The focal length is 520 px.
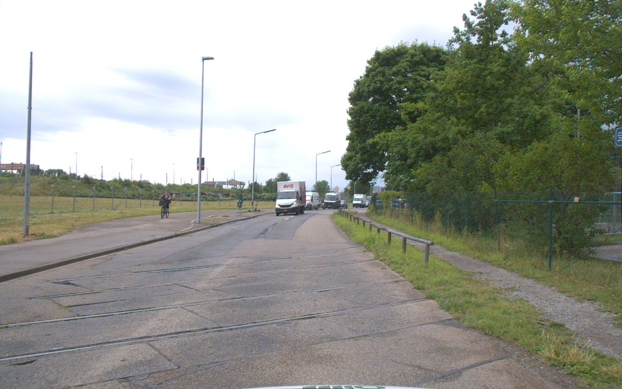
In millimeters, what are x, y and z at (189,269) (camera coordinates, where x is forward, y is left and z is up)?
(11088, 2677, -1587)

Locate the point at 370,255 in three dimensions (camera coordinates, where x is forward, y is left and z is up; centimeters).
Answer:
(1408, -147, -165)

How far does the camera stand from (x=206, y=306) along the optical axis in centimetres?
724

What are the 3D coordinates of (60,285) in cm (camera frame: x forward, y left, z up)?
(916, 448, -157)

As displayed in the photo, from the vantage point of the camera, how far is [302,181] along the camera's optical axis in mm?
48930

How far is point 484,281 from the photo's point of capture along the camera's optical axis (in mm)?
9641

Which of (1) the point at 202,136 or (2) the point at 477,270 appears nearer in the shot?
(2) the point at 477,270

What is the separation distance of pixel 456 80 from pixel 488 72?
2.00 metres

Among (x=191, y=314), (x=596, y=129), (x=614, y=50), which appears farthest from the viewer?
(x=596, y=129)

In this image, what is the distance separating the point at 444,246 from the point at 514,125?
8418mm

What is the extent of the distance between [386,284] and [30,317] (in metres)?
5.50

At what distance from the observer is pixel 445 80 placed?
25626mm

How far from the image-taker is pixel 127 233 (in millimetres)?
19553

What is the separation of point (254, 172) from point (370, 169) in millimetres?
14682

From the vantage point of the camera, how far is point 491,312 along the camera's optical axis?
6.82 metres

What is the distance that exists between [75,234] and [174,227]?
637 cm

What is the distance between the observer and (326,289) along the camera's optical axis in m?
8.76

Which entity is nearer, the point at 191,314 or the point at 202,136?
the point at 191,314

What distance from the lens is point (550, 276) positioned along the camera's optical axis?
34.3ft

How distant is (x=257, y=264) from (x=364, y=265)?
8.13 feet

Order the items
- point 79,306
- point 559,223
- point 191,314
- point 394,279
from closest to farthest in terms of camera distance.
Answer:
point 191,314, point 79,306, point 394,279, point 559,223

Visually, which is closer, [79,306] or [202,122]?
[79,306]

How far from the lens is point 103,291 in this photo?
8390mm
